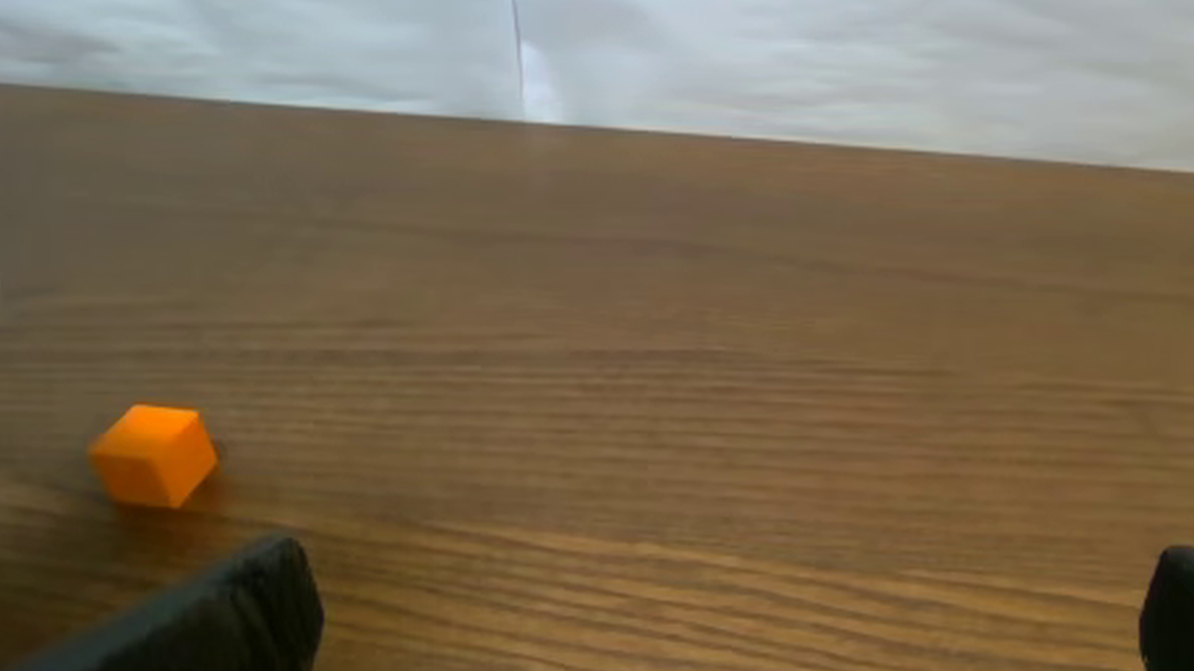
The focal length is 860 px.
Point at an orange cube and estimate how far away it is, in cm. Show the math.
Pixel: (152, 450)
Edges: (114, 494), (197, 418)
Span in pixels = √((197 − 114)² + (494 − 418)²) = 113 px
Actual span ≈ 4.0 cm
Depth = focal length × actual span / span in pixels = 860 × 4.0 / 113 = 30.4 cm
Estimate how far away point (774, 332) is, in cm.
42.8
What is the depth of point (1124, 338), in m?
0.432
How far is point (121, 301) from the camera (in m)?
0.433
